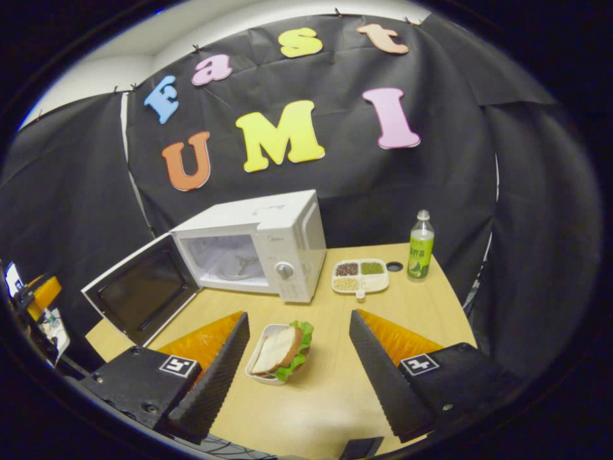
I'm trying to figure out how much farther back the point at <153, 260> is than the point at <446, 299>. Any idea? Approx. 85 millimetres
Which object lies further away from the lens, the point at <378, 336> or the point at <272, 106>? The point at <272, 106>
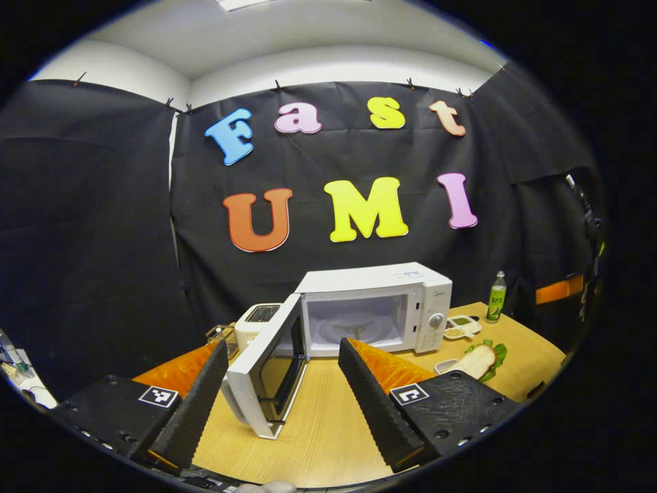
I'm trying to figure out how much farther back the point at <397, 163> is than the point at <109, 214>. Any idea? Approx. 433 millimetres
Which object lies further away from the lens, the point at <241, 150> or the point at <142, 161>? The point at <241, 150>
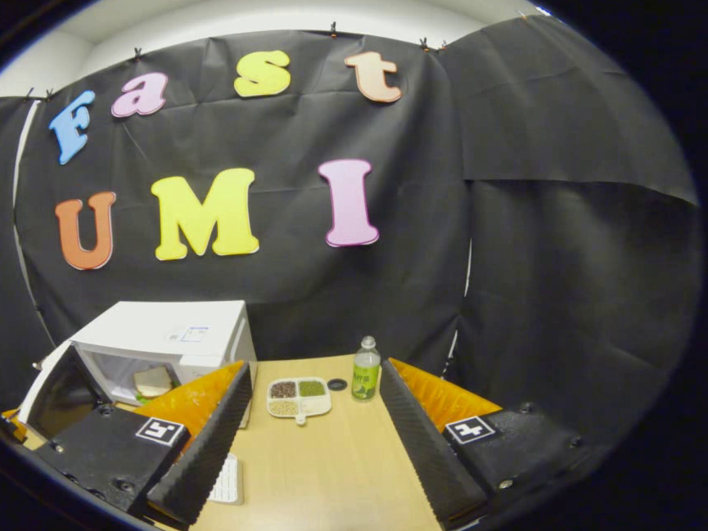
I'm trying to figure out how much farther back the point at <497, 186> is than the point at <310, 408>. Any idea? Approx. 243 millimetres
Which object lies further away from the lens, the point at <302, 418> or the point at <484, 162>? The point at <484, 162>
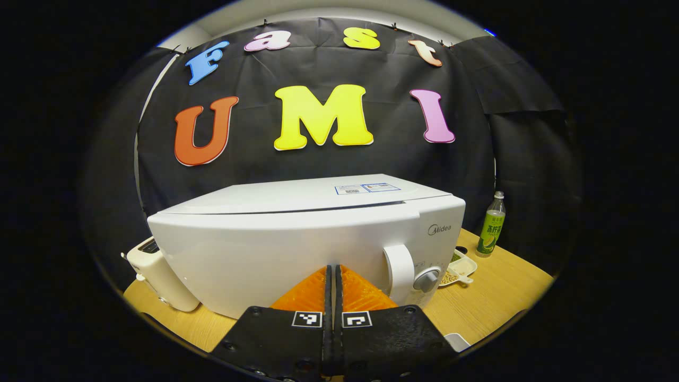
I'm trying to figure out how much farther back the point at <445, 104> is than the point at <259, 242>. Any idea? Approx. 422 millimetres
